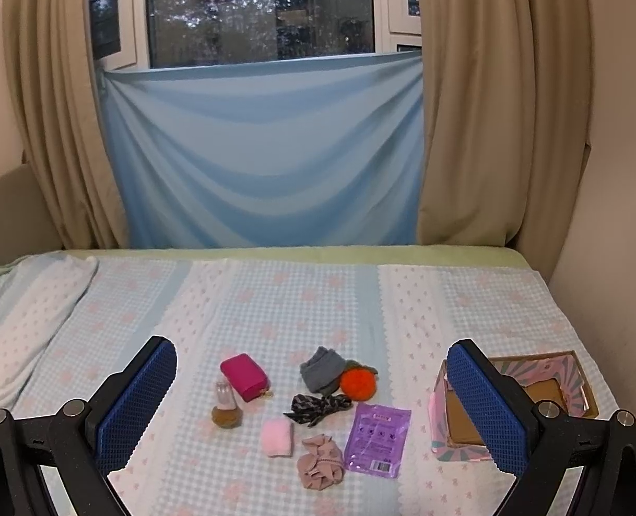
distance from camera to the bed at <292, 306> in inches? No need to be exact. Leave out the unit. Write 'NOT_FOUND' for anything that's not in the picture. 33
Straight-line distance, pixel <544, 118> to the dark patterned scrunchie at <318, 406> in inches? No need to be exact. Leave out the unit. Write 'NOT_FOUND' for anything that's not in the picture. 37
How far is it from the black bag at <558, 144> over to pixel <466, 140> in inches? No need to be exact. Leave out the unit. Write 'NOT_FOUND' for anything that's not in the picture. NOT_FOUND
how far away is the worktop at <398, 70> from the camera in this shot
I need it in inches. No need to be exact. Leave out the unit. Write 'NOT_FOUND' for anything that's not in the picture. NOT_FOUND
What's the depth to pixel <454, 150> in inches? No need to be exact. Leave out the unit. 33
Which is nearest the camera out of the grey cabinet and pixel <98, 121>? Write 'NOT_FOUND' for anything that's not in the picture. NOT_FOUND
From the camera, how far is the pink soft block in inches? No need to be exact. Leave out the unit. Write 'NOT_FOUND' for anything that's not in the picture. 20
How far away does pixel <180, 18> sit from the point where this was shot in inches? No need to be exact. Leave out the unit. 34
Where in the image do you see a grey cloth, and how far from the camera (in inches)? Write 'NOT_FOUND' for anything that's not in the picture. <322, 371>, 24 inches
